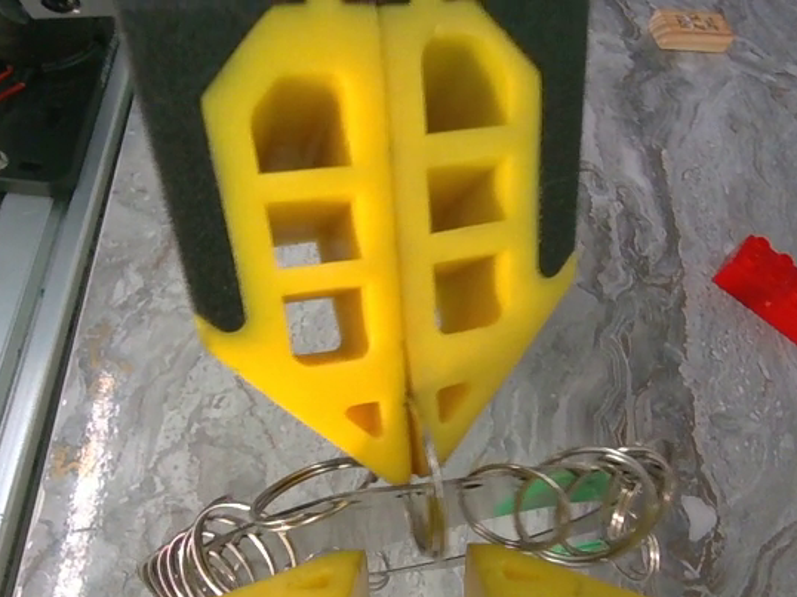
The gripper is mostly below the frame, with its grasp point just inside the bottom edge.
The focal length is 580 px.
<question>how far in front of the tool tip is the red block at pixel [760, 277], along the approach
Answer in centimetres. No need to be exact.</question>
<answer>About 25 centimetres along the axis.</answer>
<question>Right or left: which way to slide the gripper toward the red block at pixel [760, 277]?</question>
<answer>That's right.</answer>
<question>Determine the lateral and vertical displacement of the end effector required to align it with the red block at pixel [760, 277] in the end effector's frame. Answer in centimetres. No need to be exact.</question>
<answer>It's 20 centimetres to the right and 3 centimetres down in the gripper's frame.</answer>
